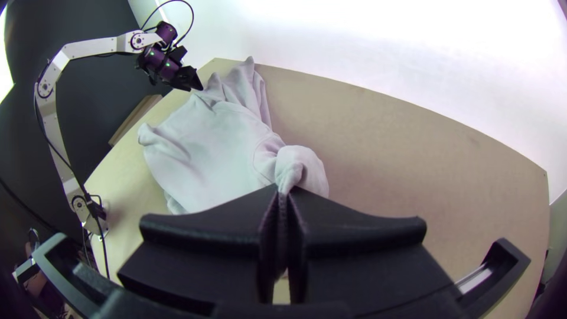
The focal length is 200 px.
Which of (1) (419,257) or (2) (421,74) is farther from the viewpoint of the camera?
(2) (421,74)

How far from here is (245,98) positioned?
0.461 m

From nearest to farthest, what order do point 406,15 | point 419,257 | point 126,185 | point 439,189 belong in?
point 419,257
point 439,189
point 406,15
point 126,185

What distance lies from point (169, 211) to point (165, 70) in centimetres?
35.0

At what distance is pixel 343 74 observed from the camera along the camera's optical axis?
48.8 centimetres

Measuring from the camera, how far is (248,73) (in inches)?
21.83

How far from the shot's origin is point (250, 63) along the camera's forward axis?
60.3cm

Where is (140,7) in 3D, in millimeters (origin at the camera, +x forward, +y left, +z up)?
(893, 943, 845)

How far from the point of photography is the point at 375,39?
1.225 feet

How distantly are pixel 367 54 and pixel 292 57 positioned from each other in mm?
223

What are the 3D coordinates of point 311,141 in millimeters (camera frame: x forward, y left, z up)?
(377, -54, -13)

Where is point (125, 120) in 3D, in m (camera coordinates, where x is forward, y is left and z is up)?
(1.216, 1.206, 0.111)

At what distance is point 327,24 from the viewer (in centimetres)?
41.7

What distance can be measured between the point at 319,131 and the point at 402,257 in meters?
0.358

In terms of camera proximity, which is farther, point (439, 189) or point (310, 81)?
point (310, 81)

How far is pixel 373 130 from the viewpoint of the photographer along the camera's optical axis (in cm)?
36.2

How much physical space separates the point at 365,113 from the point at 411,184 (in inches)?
6.94

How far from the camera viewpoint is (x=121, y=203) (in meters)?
0.363

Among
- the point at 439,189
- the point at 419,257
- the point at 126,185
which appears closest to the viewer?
the point at 419,257

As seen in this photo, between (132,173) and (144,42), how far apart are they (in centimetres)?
34.0

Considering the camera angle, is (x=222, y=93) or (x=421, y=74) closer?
(x=421, y=74)

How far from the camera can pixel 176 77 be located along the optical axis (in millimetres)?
474

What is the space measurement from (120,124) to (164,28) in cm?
129.1
